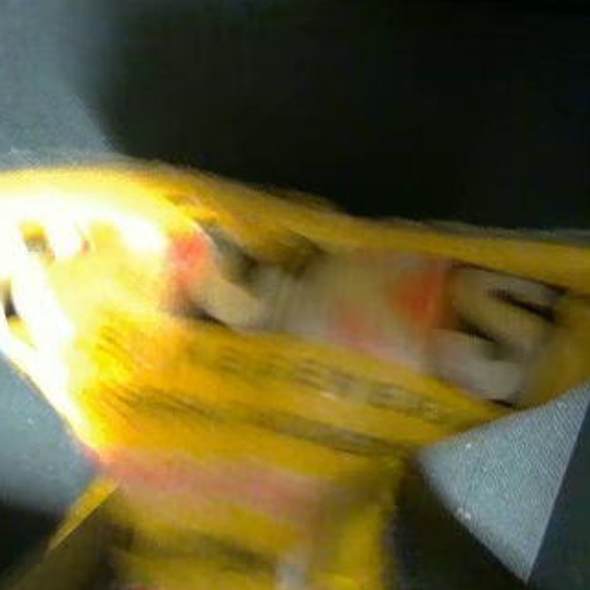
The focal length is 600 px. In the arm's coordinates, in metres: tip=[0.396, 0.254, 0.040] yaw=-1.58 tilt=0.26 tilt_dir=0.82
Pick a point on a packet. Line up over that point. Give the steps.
Packet: at (258, 337)
Going straight down, the gripper lands at: (269, 523)
Offset right in the image ≈ 0.001 m
Offset up in the image ≈ 0.034 m
Image right, in the arm's axes = (cos(yaw), sin(yaw)) = (cos(-1.58), sin(-1.58)) = (-0.009, -1.000)
Image up, in the arm's axes = (-sin(yaw), cos(yaw)) = (1.000, -0.009)
Move = offset right × image right + offset up × image up = 0.001 × (-0.009, -1.000) + 0.034 × (1.000, -0.009) = (0.034, -0.001) m
New position = tip + move = (0.396, 0.254) + (0.034, -0.001) = (0.430, 0.253) m
Distance to move = √(0.034² + (-0.001)²) = 0.034 m
Lined up already (within 0.02 m)? 0.034 ≥ 0.02, so no
